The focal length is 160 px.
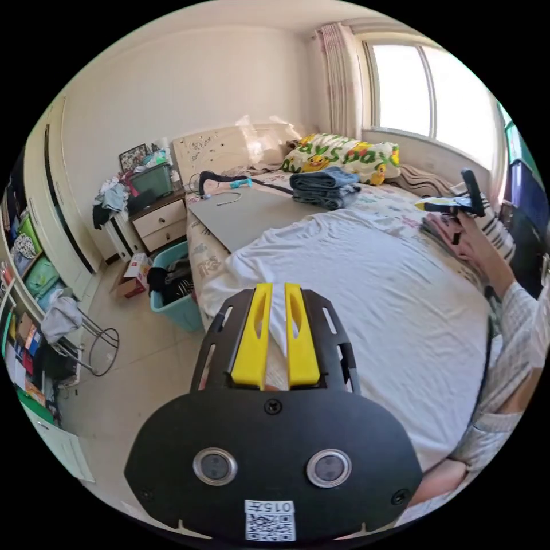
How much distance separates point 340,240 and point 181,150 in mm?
1988

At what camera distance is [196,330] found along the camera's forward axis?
0.820m

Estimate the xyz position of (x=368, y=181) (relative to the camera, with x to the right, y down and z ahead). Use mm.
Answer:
(725, -781, 1010)

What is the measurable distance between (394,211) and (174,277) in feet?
3.875

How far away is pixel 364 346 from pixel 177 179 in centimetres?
200.1

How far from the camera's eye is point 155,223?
1179 millimetres

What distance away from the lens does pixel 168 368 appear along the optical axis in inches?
25.79

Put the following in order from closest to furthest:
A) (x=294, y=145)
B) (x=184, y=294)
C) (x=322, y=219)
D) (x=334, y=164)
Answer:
(x=322, y=219), (x=184, y=294), (x=334, y=164), (x=294, y=145)

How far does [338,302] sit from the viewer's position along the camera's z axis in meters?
0.298

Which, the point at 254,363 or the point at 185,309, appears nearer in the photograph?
the point at 254,363

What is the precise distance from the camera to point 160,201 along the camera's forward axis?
1190mm

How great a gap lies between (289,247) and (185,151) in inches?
74.96

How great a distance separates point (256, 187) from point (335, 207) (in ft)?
2.270

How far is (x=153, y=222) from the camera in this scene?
1160 mm

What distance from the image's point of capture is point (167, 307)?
23.13 inches

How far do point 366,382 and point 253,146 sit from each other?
7.632 ft

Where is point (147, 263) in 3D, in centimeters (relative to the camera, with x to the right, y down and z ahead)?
(-121.3, -16.1, 122.5)

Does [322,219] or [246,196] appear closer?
[322,219]

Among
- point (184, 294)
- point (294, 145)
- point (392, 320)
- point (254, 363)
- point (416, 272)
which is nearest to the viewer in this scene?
point (254, 363)

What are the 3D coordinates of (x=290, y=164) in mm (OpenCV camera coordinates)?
(135, -1131, 1330)

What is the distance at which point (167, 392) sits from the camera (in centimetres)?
56.1

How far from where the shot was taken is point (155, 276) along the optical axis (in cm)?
71.6

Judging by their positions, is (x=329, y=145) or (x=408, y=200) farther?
(x=329, y=145)
